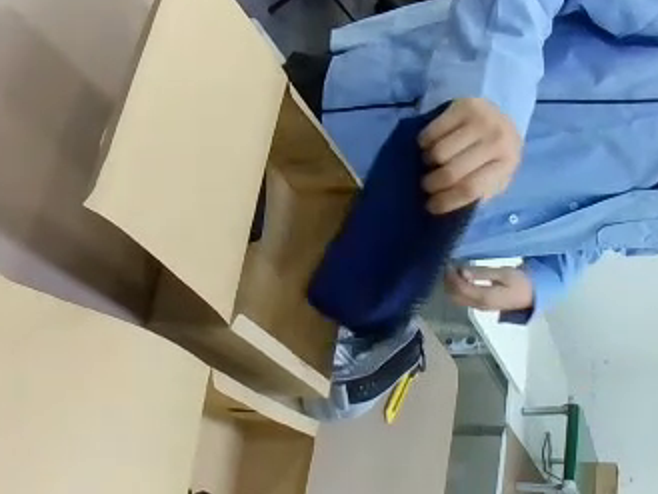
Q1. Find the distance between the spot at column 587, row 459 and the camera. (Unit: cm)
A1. 219.5 cm

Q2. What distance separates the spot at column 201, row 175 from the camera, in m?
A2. 0.520 m

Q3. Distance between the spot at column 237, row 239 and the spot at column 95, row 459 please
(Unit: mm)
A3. 216 mm

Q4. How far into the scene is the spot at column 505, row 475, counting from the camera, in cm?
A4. 196.8 cm

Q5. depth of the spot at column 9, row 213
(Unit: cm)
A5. 47.1 cm

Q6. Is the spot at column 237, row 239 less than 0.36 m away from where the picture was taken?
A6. No

